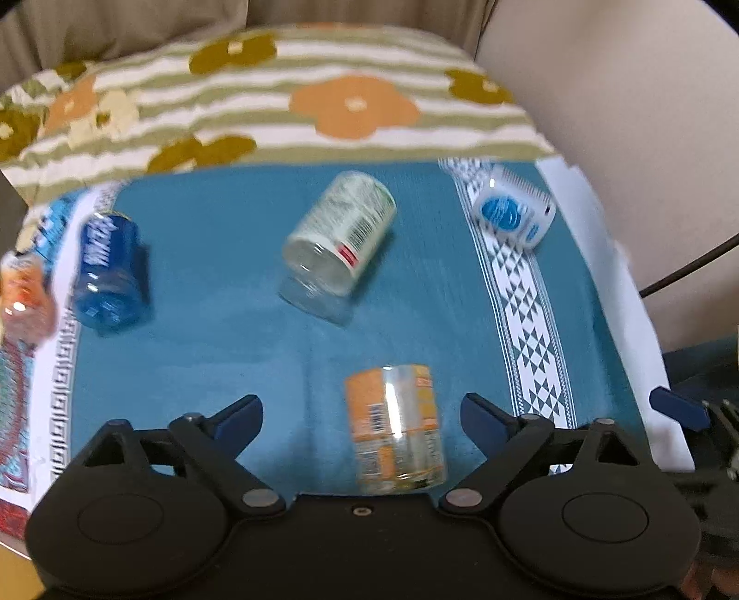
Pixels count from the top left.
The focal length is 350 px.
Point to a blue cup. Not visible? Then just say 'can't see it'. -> (109, 273)
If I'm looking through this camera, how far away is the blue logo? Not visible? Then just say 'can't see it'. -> 28.8 cm
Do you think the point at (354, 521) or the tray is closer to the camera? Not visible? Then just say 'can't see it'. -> can't see it
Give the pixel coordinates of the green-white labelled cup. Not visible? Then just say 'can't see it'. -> (340, 245)
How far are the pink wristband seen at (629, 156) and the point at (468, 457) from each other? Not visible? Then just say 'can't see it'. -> can't see it
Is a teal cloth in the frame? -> yes
